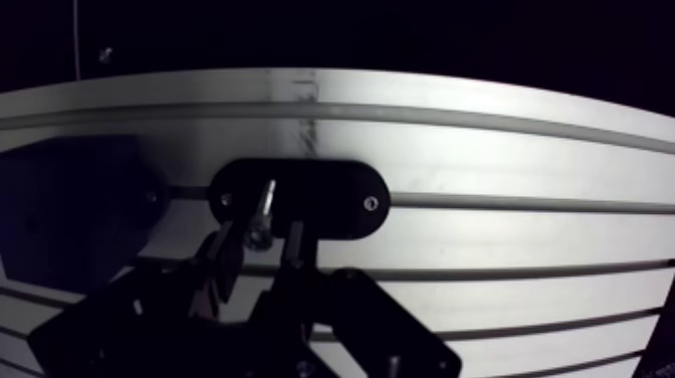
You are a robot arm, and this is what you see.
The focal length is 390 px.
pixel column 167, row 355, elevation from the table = 15 cm.
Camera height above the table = 22 cm.
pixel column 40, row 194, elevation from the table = 7 cm.
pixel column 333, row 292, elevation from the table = 10 cm.
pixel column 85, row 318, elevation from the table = 13 cm.
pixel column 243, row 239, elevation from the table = 5 cm.
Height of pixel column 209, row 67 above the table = 0 cm.
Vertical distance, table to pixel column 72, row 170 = 7 cm.
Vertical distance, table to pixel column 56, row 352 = 15 cm.
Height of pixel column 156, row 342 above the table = 14 cm.
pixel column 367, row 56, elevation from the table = 0 cm.
